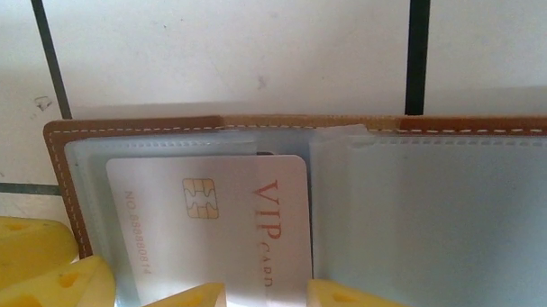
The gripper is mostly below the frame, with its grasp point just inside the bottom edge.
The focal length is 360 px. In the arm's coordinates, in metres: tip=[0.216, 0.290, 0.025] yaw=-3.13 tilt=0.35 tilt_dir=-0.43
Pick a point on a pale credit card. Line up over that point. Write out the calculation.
Pale credit card: at (203, 219)
Spot straight below the gripper: (271, 290)
Gap right in the image ≈ -0.018 m
Gap up in the image ≈ 0.021 m
Image right, in the arm's axes = (cos(yaw), sin(yaw)) = (cos(-3.13), sin(-3.13)) = (-1.000, -0.012)
Image up, in the arm's axes = (-sin(yaw), cos(yaw)) = (0.012, -1.000)
Move = gap right × image right + gap up × image up = -0.018 × (-1.000, -0.012) + 0.021 × (0.012, -1.000) = (0.018, -0.021) m
Goal = tip + move = (0.216, 0.290) + (0.018, -0.021) = (0.234, 0.269) m
Length of the move = √(0.018² + (-0.021)²) = 0.028 m
Lined up to begin with (within 0.02 m)? 0.028 ≥ 0.02, so no
